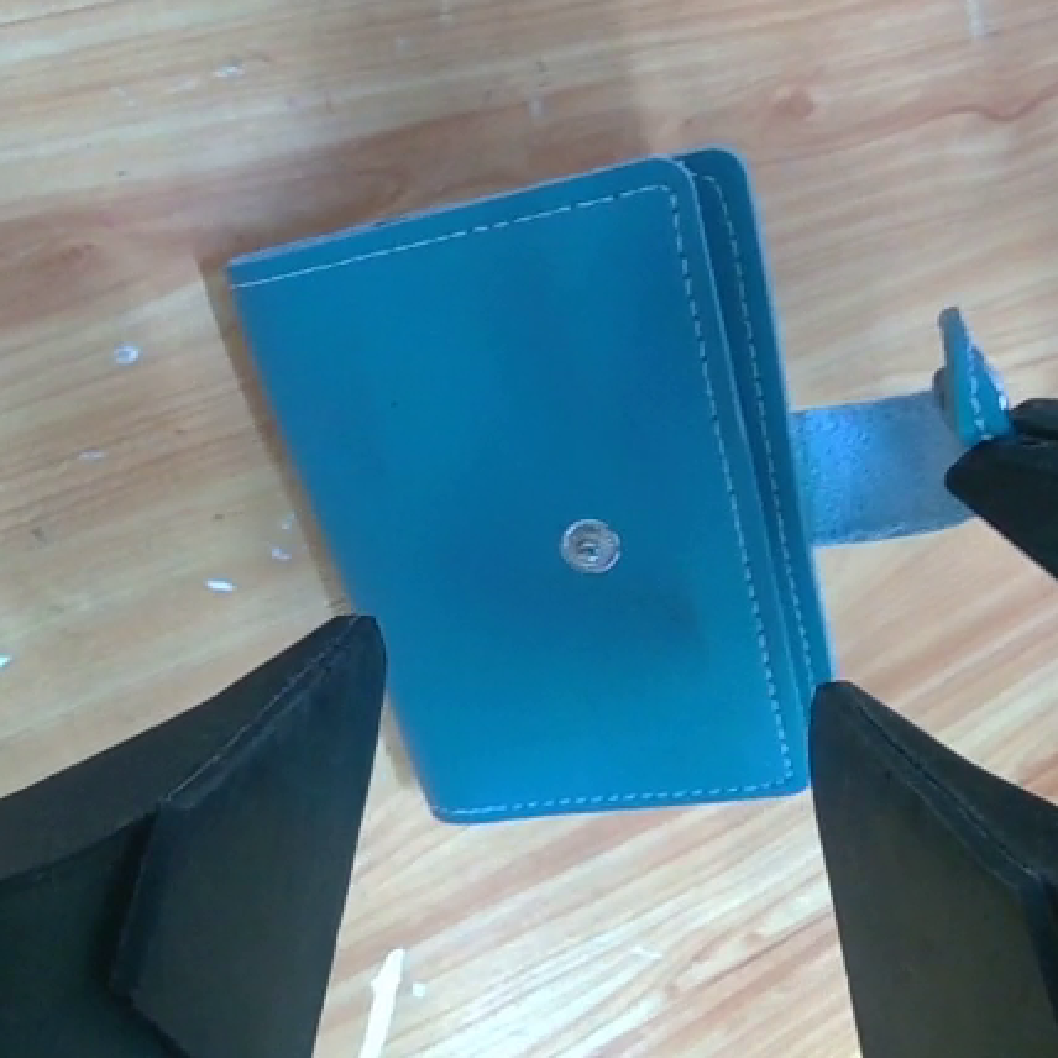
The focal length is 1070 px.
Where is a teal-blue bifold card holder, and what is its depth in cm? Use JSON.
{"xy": [512, 349], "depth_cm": 15.1}
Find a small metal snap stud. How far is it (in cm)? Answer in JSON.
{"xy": [587, 542], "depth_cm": 16.0}
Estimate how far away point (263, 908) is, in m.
0.119
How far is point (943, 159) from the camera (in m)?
0.231
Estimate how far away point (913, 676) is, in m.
0.270
